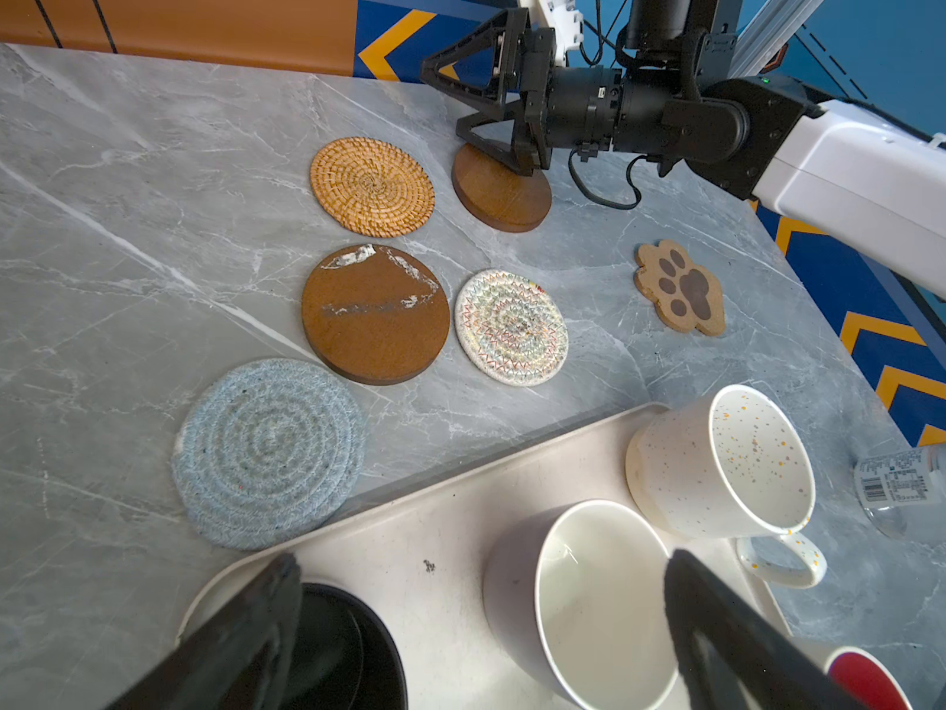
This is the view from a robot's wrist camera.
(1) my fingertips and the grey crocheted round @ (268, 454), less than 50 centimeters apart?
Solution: Yes.
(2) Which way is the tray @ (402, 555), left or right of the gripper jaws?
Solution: Left.
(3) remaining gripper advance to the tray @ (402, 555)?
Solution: 10.7 centimeters.
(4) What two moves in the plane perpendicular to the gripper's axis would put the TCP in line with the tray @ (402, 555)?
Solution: Left 4.9 centimeters / down 13.2 centimeters.
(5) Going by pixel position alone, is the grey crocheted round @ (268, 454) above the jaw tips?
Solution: Yes.
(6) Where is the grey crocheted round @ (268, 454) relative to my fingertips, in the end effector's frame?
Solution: Left 12.9 centimeters / down 7.6 centimeters / forward 13.0 centimeters.
